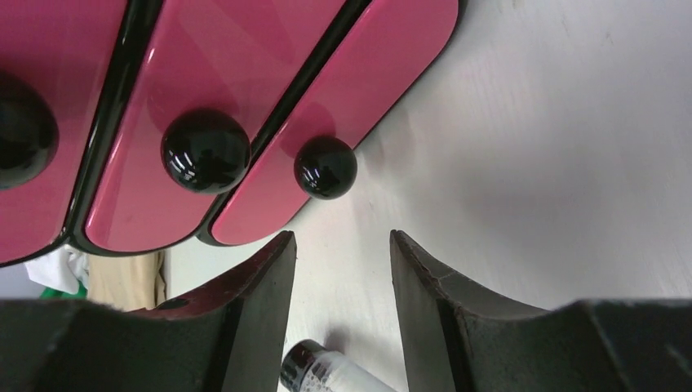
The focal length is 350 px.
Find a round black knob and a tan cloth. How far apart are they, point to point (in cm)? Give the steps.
Round black knob: at (205, 140), depth ≈ 12.0 cm
Tan cloth: at (126, 279), depth ≈ 39.4 cm
Offset across the image ≈ 22.7 cm
Depth offset = 39.4 - 12.0 = 27.4 cm
Straight-line distance = √(offset across the image² + depth offset²) = √(22.7² + 27.4²) = 35.6 cm
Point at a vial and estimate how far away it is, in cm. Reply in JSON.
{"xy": [318, 371], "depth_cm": 18.3}
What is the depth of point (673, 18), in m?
0.113
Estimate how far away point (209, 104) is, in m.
0.126
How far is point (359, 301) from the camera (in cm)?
19.9
